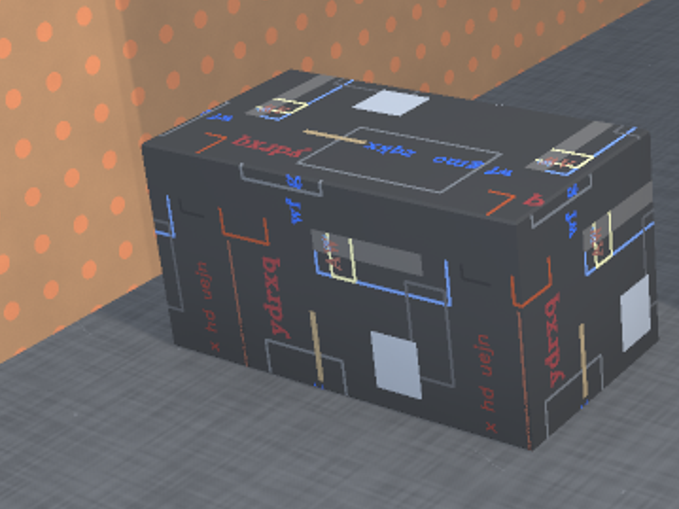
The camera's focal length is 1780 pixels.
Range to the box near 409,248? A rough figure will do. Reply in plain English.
48 cm.
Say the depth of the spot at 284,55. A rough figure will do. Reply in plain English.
It's 86 cm away.
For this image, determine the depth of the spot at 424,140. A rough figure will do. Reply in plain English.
I'd estimate 51 cm.
